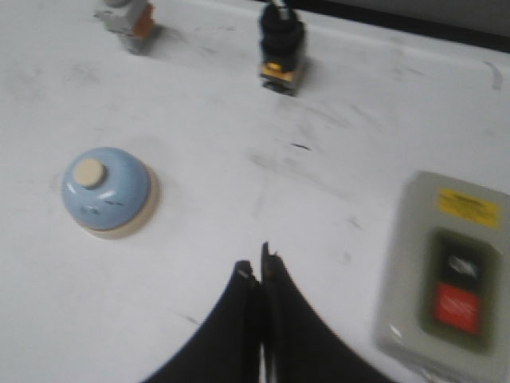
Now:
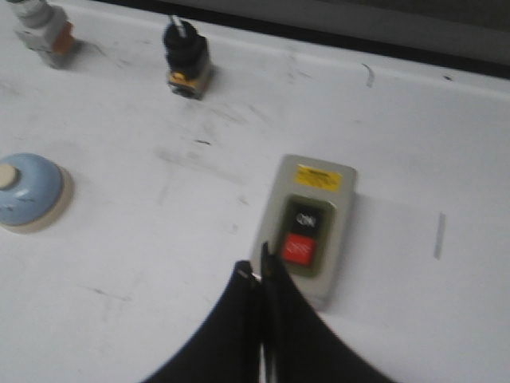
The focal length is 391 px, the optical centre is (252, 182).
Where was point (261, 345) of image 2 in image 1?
on the gripper
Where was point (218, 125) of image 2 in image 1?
[317, 127]
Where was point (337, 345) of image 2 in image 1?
on the gripper
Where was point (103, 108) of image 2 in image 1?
[187, 101]
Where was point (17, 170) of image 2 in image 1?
[104, 167]
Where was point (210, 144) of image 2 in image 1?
[309, 148]
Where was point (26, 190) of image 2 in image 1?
[114, 191]
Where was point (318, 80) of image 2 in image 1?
[432, 78]
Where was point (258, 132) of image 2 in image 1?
[363, 136]
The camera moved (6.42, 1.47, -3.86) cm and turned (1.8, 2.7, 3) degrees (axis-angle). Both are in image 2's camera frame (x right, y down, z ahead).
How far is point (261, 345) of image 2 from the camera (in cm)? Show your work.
In image 1: it moves with the camera, so can't triangulate
Depth by eye ≈ 9.4 cm
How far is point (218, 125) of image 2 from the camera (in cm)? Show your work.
In image 1: (317, 127)
Lens distortion: small
Corrected for the turn = (317, 127) rotated by (-1.8, -2.7, -3) degrees = (295, 137)
Disparity in x = 295 − 218 = 77 px
Pixels from centre = 295 − 252 = 43 px
Depth = (focal length × move right − pixels from centre × move ahead) ÷ disparity = (391 × 6.42 − 43 × (-3.86)) ÷ 77 = (2510.22 − (-165.98)) ÷ 77 = 2676.2 ÷ 77 = 34.8 cm
